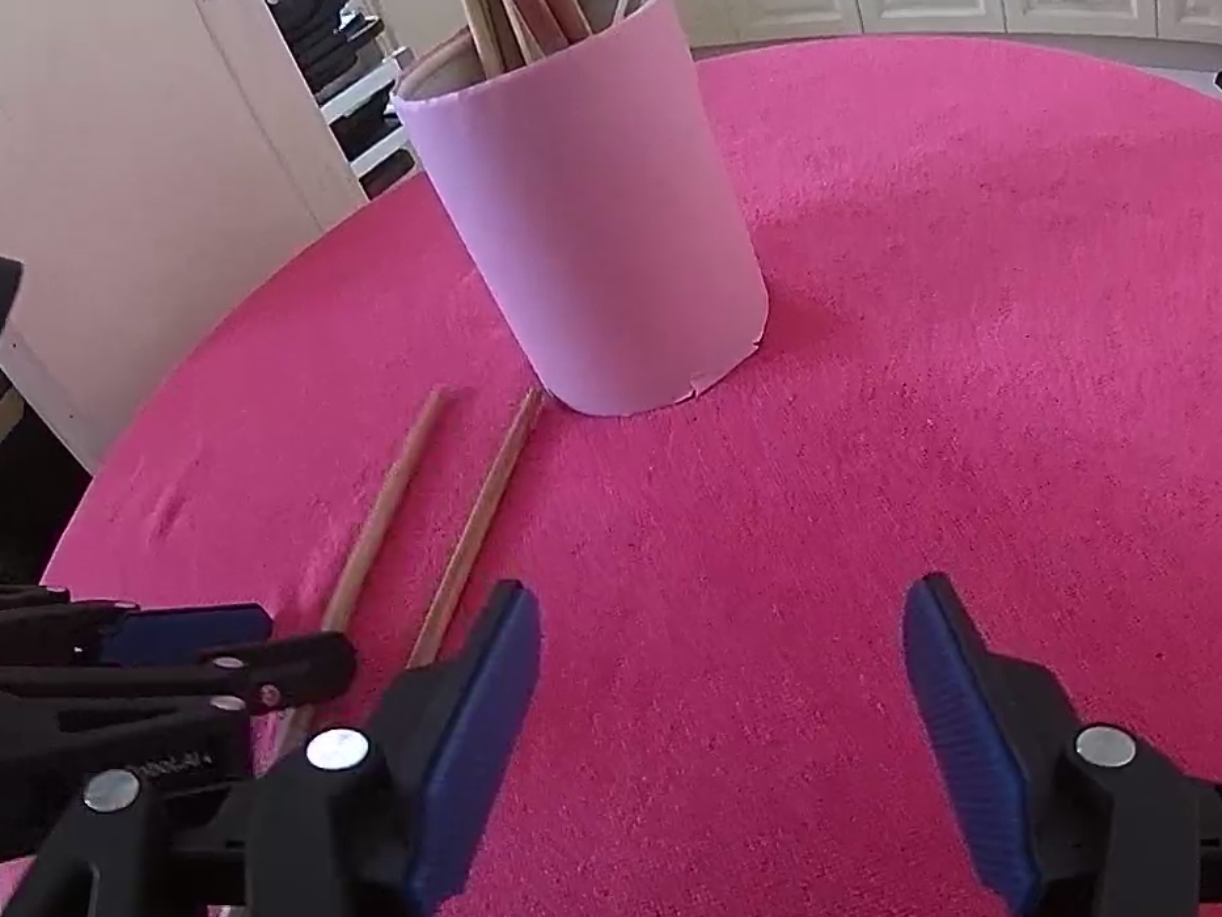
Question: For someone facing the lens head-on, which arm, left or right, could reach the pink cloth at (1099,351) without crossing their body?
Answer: left

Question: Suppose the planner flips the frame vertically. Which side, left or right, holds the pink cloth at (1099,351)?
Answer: right

